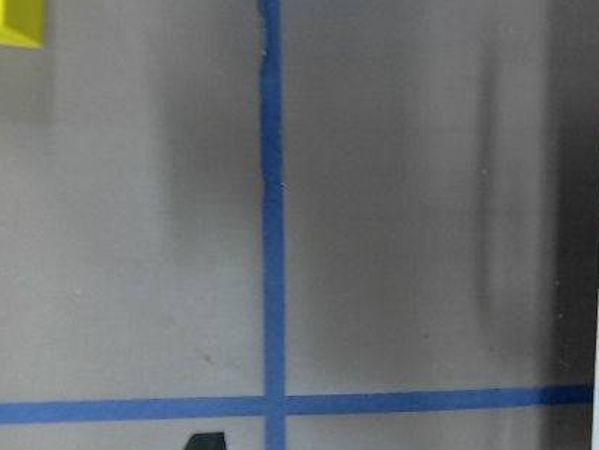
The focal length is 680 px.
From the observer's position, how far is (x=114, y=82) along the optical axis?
12.52 inches

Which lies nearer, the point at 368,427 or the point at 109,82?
the point at 109,82

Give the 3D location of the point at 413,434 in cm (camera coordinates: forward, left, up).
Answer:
(33.9, -5.8, -10.6)

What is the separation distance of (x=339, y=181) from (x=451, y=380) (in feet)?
0.380

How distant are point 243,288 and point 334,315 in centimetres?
4.6

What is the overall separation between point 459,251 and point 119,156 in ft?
0.550

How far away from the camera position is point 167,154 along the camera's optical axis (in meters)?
0.323

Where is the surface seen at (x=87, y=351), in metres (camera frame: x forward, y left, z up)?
(0.331, 0.100, -0.060)

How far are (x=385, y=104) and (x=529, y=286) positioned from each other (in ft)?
0.382

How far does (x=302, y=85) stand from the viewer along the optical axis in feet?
1.053

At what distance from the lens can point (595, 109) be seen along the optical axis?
1.071 ft

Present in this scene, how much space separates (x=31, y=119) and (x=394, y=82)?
16.6 centimetres

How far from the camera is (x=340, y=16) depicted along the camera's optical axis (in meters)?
0.318

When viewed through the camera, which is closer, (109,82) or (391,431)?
(109,82)

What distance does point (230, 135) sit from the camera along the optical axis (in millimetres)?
323

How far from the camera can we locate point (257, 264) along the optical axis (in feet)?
1.082

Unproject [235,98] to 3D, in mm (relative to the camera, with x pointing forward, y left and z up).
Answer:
(321, 30, 59)

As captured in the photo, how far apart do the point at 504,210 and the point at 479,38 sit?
3.31 inches

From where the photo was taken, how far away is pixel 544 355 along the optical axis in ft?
1.109

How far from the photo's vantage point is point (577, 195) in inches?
13.02
